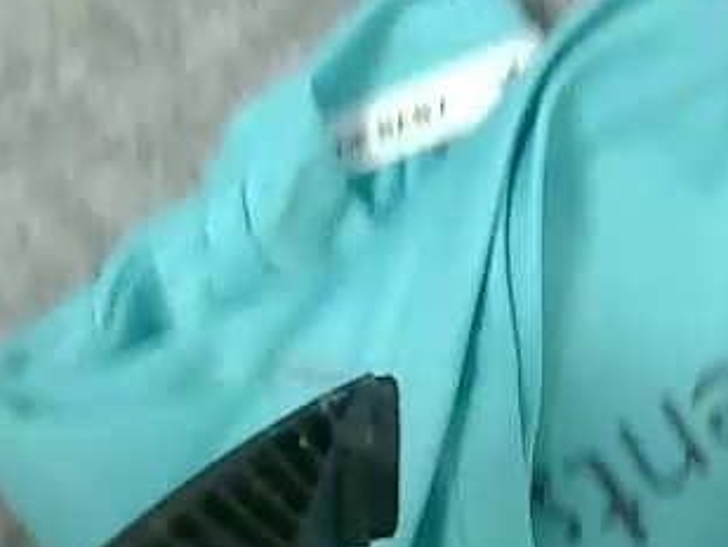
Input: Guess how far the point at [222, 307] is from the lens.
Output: 0.169 m
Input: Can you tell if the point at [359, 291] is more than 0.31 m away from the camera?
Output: No
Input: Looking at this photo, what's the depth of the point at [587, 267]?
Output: 0.163 m
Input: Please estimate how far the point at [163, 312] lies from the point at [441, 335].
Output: 0.046 m
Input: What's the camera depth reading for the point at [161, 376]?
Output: 0.166 m
